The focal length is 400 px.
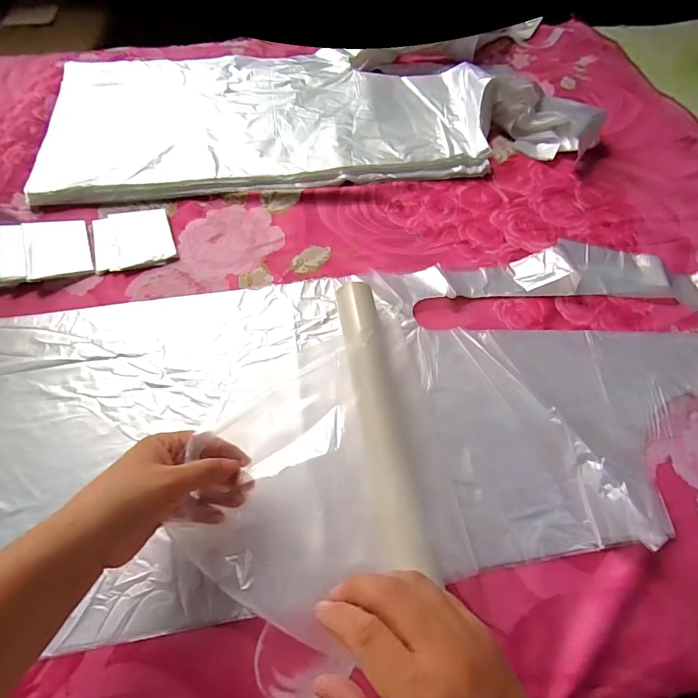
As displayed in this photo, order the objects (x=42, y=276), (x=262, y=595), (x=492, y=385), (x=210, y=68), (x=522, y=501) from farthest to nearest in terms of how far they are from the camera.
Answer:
(x=210, y=68), (x=42, y=276), (x=492, y=385), (x=522, y=501), (x=262, y=595)

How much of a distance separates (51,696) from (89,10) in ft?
4.746

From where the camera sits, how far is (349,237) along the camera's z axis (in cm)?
49.0

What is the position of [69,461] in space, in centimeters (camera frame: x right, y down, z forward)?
(-25.0, 10.1, 35.9)

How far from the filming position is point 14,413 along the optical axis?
1.220 ft

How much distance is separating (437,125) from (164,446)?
53.4 centimetres

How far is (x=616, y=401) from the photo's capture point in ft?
1.275

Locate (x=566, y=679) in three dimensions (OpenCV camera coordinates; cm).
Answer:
(15.4, 23.4, 28.4)

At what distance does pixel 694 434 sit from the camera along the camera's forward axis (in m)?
0.373

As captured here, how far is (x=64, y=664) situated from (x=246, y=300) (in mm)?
329

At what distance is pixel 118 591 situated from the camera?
30.8 centimetres

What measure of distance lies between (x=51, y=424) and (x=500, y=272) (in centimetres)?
48.5

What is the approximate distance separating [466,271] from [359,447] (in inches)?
9.59

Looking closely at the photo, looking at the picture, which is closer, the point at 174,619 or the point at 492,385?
the point at 174,619

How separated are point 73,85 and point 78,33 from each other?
0.675 meters

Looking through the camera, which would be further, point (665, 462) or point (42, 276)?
point (42, 276)

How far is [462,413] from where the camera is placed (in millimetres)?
381

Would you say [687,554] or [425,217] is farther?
[425,217]

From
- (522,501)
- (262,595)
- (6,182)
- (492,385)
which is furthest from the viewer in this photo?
(6,182)

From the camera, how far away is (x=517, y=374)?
0.403 m

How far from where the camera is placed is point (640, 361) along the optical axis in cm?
40.7

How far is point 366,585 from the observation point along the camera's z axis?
0.211m

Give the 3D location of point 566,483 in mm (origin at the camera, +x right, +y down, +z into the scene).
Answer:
(188, 115, 346)
